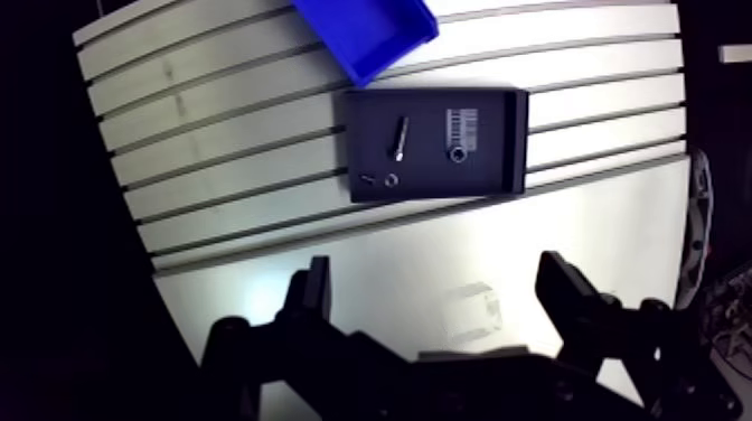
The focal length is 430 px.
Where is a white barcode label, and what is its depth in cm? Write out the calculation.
Position in the image: (460, 115)
Opposite edges: (462, 109), (462, 146)
Size in the image = 146 - 109 = 37 px
Physical size: about 4.4 cm
Depth = focal length * physical size / size in the image = 430 * 4.4 / 37 = 51.1 cm
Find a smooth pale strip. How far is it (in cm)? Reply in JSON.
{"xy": [252, 130], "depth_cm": 48.8}
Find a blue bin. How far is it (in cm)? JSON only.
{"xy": [372, 31], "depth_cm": 44.7}
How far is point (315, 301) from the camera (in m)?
0.13
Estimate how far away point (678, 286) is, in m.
0.59
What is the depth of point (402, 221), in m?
0.53
